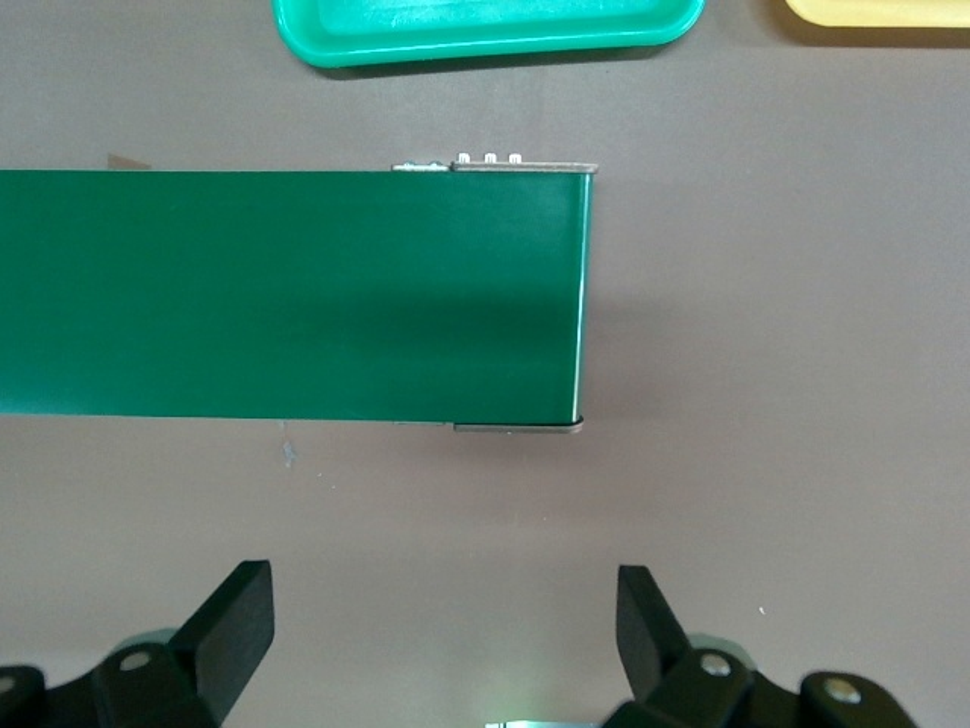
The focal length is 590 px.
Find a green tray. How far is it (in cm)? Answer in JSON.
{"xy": [331, 34], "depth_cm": 36.0}
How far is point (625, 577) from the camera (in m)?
0.137
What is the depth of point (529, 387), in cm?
35.9
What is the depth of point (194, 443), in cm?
45.3
